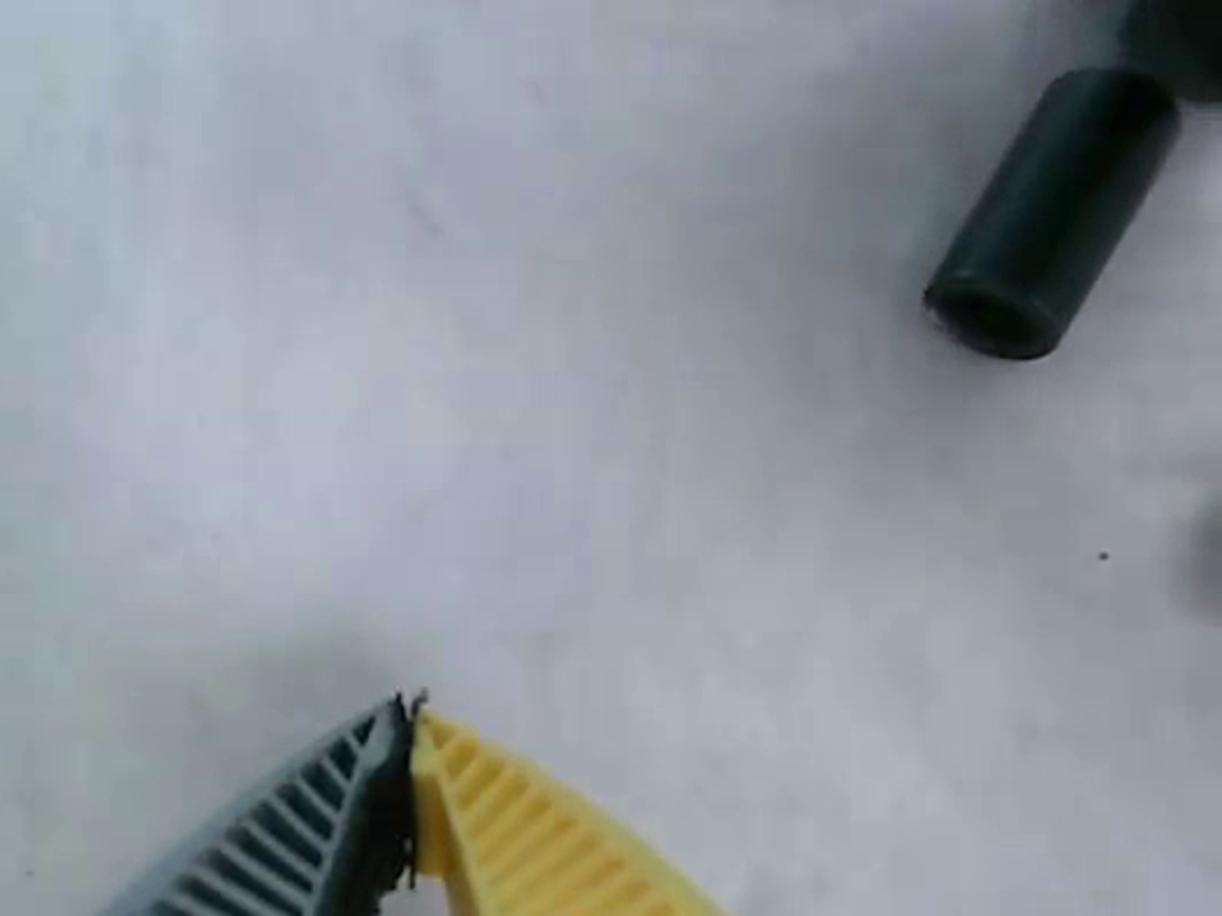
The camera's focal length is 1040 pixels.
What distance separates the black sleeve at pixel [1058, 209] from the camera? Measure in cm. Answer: 13.0 centimeters
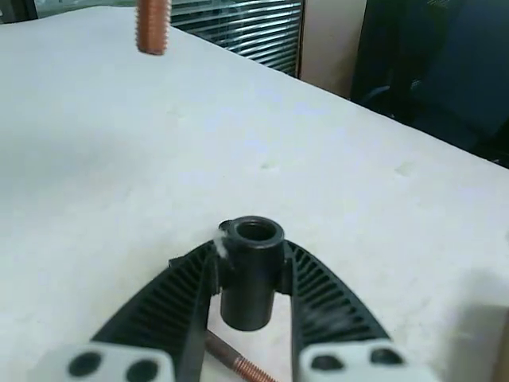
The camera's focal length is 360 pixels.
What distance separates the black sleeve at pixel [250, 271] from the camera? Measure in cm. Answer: 11.7 centimeters
